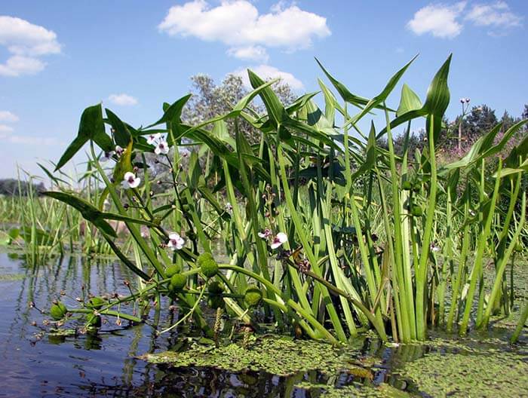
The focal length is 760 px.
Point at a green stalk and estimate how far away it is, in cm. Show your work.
Location: (426, 240)
Endpoints: (419, 339), (434, 116)
Size in the image = sqrt((434 - 419)^2 + (339 - 116)^2) = 224 px
Actual size: about 43.2 cm
Distance = focal length * actual size / size in the image = 760 * 43.2 / 224 = 146.6 cm
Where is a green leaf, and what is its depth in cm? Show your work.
Location: (431, 101)
Endpoints: (379, 137), (451, 55)
Size in the image = sqrt((451 - 379)^2 + (137 - 55)^2) = 109 px
Actual size: about 20.5 cm
Distance = focal length * actual size / size in the image = 760 * 20.5 / 109 = 142.9 cm
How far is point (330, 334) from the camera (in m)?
1.487
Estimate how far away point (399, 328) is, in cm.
150.1
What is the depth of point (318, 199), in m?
1.562
